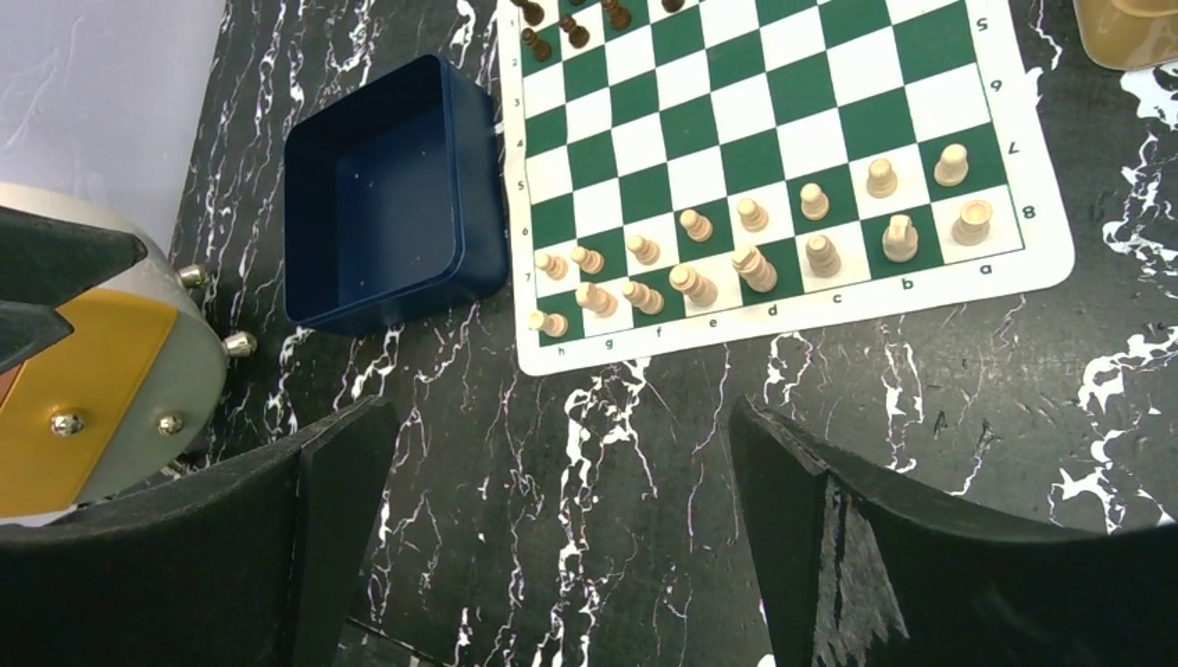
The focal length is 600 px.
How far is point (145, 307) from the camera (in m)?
0.474
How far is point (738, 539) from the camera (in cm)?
35.6
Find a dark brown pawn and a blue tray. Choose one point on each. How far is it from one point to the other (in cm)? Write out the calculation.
Dark brown pawn: pixel (542, 49), depth: about 46.7 cm
Blue tray: pixel (395, 195), depth: about 53.1 cm
Gap across the image: about 16.7 cm
Depth gap = 53.1 - 46.7 = 6.4 cm
Distance = sqrt(gap across the image^2 + depth gap^2) = sqrt(16.7^2 + 6.4^2) = 17.9 cm
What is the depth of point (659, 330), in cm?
39.7
